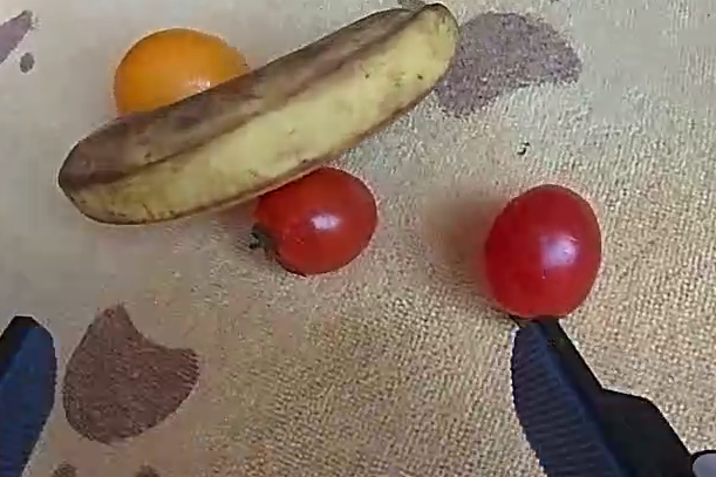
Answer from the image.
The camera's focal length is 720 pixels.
From the image, estimate how long the banana seen at (249, 136) really is. (in m)

I make the banana seen at (249, 136) about 0.106 m.

To pick up the banana seen at (249, 136), how wide is it across, in m?

0.026 m, roughly.

Compute the depth of the banana seen at (249, 136) in camera coordinates. (in m)

Maybe 0.160 m.

